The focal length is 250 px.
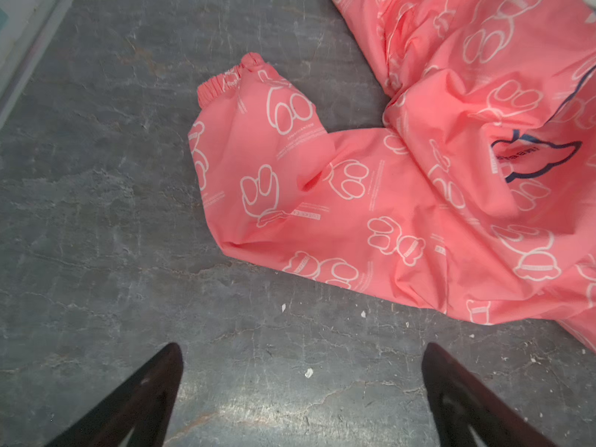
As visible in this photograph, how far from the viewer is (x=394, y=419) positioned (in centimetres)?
23.8

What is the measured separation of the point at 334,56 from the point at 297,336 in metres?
0.298

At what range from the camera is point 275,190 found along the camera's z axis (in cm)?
22.4

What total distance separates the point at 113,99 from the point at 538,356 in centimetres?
50.9

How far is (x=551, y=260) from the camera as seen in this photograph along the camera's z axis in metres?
0.200

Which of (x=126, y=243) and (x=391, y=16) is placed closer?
(x=126, y=243)

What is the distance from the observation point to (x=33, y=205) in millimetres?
228

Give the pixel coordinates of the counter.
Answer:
[73, 231]

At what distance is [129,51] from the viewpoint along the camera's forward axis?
0.867 feet

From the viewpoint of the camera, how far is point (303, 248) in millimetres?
241

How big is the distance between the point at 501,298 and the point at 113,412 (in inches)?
11.34

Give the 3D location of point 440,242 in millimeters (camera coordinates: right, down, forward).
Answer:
(139, 17, 244)

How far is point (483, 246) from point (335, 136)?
0.561 ft

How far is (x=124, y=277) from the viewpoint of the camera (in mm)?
228

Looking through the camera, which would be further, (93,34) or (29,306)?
(93,34)

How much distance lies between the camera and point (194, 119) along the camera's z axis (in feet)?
0.855

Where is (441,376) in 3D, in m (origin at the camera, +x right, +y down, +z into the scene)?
(0.046, 0.046, 0.082)

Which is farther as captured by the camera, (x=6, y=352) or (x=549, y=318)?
(x=549, y=318)
